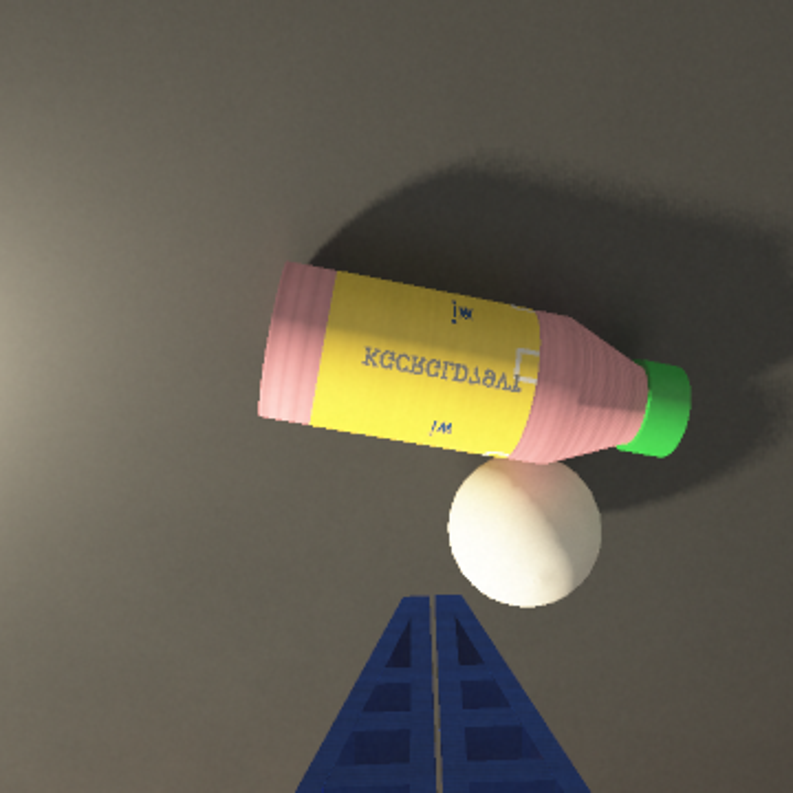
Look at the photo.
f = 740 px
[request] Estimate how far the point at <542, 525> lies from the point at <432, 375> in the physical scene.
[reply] 6.4 centimetres
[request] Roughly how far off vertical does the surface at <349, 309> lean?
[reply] 33 deg
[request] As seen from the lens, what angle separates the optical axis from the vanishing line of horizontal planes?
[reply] 61 deg
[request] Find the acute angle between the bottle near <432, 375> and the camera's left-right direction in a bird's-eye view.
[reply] 12 deg
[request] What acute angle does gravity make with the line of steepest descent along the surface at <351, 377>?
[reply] 81 deg
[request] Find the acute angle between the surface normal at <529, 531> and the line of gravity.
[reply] 37 deg
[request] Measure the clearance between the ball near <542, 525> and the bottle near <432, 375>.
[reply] 0.4 centimetres
